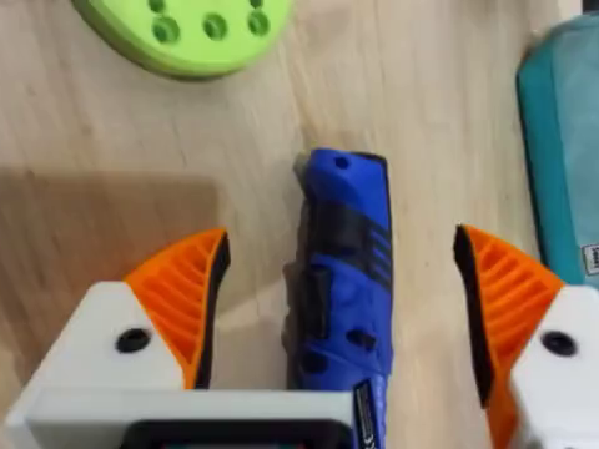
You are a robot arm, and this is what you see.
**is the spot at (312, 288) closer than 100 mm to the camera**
No

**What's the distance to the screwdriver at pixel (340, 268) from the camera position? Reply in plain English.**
The image puts the screwdriver at pixel (340, 268) at a depth of 211 mm.

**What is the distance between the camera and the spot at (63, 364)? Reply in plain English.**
The camera is separated from the spot at (63, 364) by 143 mm.

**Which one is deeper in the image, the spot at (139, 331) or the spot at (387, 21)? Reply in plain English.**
Of the spot at (387, 21) and the spot at (139, 331), the more remote from the camera is the spot at (387, 21).

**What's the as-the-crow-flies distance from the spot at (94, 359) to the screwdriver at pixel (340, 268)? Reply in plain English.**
Between the spot at (94, 359) and the screwdriver at pixel (340, 268), the distance is 106 mm.

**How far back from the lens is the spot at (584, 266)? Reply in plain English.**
From the viewpoint of this photo, the spot at (584, 266) is 362 mm away.

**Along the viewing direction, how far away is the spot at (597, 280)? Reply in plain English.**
Relative to the camera, the spot at (597, 280) sits at a depth of 365 mm.

